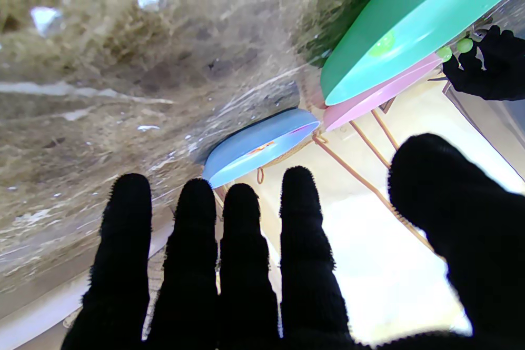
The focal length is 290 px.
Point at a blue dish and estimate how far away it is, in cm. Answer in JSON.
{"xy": [258, 145], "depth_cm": 25.7}
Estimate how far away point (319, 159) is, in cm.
67.2
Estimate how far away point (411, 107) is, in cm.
71.5
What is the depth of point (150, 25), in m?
0.096
